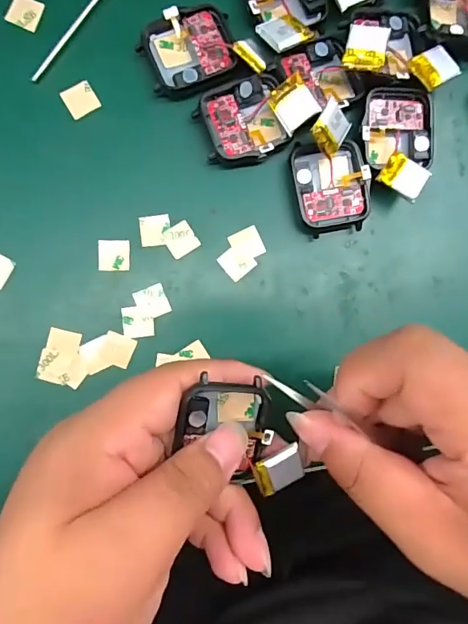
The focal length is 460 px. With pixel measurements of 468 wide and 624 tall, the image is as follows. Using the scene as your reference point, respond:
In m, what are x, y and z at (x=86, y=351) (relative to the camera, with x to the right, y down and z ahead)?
(-0.073, 0.020, 0.228)

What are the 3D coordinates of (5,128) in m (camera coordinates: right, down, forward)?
(-0.114, -0.091, 0.228)

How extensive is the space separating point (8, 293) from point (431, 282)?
217 millimetres

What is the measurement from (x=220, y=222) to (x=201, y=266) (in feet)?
0.081

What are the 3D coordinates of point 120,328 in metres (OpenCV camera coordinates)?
(-0.057, 0.008, 0.231)

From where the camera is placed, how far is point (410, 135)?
0.237 m

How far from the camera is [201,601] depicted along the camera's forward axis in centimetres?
25.2

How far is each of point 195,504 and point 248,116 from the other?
180 millimetres

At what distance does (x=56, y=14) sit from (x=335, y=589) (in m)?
0.331

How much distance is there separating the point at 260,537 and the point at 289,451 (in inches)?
1.40

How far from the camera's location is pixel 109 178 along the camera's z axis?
23.4cm

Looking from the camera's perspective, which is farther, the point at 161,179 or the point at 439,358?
the point at 161,179

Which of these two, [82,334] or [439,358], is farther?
[82,334]

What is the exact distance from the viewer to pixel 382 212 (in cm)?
24.2

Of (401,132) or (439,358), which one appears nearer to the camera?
(439,358)

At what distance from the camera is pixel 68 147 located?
0.232 metres

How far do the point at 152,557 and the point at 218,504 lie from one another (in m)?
0.049

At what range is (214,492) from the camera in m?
0.170

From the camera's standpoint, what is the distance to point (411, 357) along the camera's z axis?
5.44 inches

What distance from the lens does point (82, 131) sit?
232 millimetres

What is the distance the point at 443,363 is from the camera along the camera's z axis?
0.137 meters
